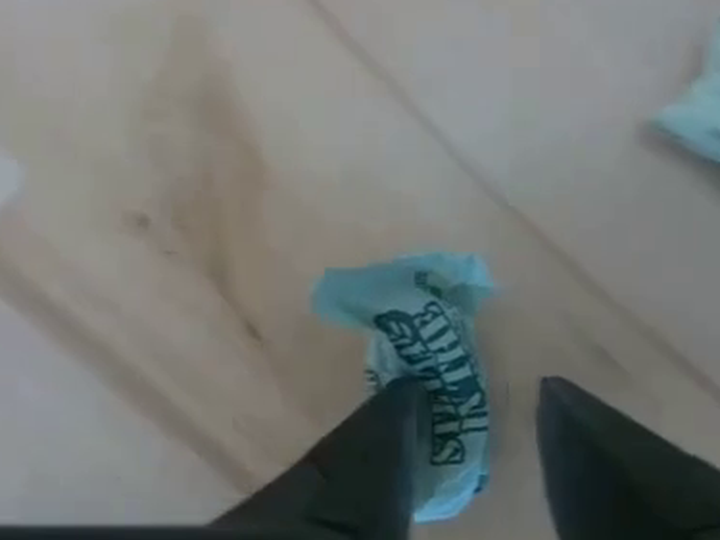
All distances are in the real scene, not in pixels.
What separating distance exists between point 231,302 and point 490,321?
0.156ft

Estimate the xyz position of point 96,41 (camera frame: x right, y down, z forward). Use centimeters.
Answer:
(-4.8, -4.2, 12.2)

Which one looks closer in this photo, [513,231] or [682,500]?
[682,500]

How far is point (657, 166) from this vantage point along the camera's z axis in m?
0.109

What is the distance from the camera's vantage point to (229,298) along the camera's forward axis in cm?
11.8

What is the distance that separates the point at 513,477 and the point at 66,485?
3.29 inches

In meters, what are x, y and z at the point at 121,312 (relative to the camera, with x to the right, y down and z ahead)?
(-0.044, 0.008, 0.120)

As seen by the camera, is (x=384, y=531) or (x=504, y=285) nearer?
(x=384, y=531)

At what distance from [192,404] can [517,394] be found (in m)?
0.060

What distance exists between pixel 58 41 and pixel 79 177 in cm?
2.6

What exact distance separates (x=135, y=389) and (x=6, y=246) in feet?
0.118

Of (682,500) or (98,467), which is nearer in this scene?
(682,500)

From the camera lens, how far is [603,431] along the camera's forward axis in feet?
0.261

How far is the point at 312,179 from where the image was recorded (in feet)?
0.382

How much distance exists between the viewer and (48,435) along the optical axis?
12.1 centimetres

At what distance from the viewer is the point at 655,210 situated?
108mm

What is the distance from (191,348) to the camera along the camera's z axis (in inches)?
4.66

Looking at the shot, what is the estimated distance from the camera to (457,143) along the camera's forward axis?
11.3cm

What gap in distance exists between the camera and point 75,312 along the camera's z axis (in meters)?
0.121

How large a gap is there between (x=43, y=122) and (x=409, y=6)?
0.071 m

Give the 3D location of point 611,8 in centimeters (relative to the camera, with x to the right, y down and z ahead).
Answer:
(4.5, -4.7, 11.0)
